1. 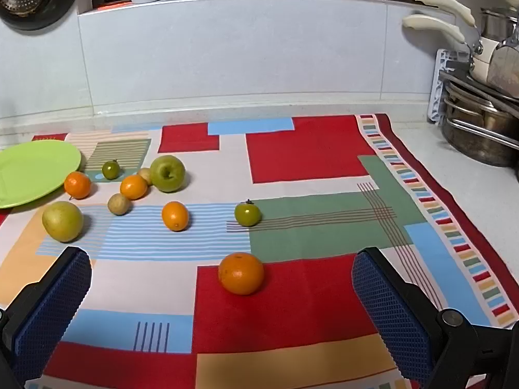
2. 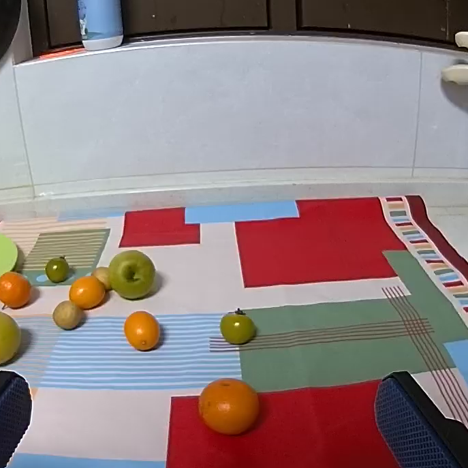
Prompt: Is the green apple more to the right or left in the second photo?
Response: Left

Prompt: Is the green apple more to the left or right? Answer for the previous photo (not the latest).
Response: Left

